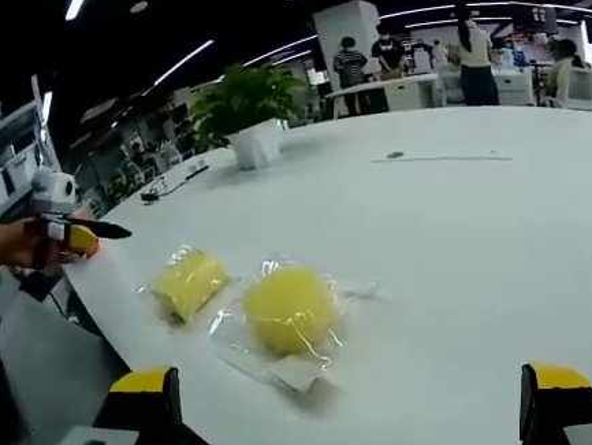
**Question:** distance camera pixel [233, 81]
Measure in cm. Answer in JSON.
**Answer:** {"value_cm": 74}

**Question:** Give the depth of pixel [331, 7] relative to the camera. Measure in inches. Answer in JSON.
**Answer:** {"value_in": 178}

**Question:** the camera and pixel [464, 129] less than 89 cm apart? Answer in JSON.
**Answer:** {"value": true}

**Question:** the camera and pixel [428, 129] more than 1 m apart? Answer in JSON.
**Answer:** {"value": false}

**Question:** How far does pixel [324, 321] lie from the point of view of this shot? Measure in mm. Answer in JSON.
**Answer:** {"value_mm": 233}

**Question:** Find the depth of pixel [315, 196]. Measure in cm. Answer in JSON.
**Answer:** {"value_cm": 53}

